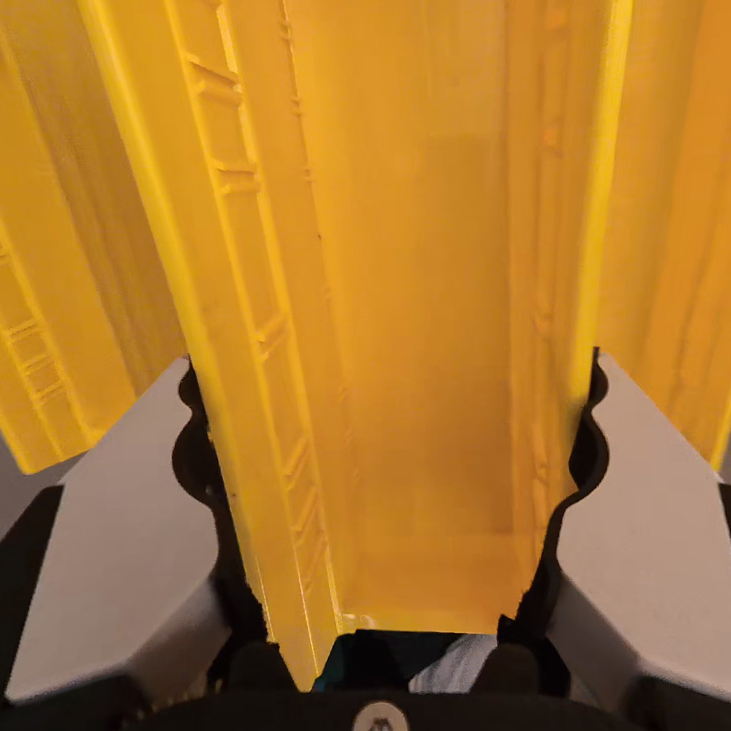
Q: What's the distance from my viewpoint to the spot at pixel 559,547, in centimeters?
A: 7.0 cm
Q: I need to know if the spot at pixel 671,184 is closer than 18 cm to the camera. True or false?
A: false
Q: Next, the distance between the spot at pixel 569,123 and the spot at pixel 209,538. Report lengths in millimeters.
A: 120 mm
